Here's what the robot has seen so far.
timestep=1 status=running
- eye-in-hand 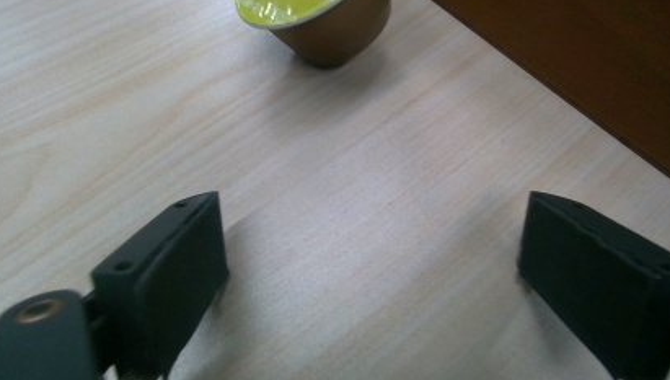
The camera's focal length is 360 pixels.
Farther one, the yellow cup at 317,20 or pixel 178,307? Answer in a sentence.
Between the yellow cup at 317,20 and pixel 178,307, the greater distance from the camera belongs to the yellow cup at 317,20.

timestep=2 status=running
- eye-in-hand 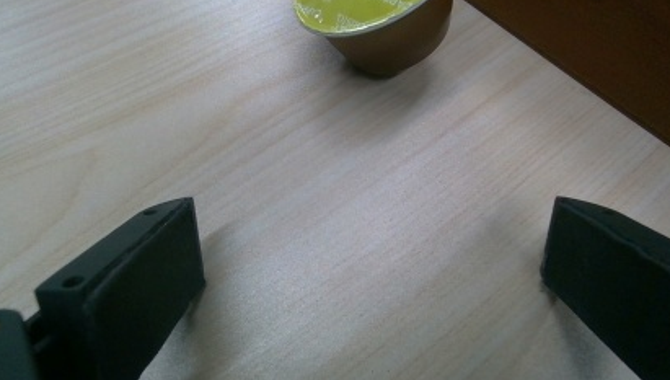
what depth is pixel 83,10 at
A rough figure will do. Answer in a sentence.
Pixel 83,10 is at a depth of 6 in.

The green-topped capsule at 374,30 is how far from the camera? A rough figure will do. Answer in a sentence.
The depth of the green-topped capsule at 374,30 is 4 in.

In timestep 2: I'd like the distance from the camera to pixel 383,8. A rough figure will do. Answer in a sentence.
From where the picture was taken, pixel 383,8 is about 4 in away.

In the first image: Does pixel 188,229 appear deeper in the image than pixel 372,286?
No.

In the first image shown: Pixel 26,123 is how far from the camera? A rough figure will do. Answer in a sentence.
In camera coordinates, pixel 26,123 has a depth of 5 in.

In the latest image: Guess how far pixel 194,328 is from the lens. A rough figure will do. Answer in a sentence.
The camera depth at pixel 194,328 is 4 in.

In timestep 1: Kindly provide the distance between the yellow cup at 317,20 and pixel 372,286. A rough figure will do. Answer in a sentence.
The distance of the yellow cup at 317,20 from pixel 372,286 is about 3 in.

